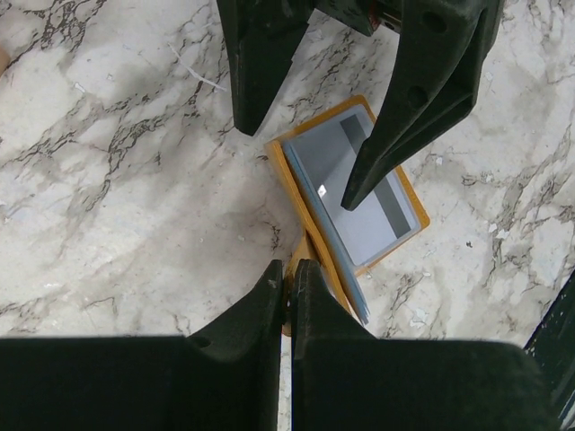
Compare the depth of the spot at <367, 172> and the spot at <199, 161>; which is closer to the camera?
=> spot at <367, 172>
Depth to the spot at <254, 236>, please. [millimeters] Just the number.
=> 244
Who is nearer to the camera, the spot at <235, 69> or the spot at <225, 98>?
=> spot at <235, 69>
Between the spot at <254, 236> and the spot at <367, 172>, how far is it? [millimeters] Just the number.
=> 96
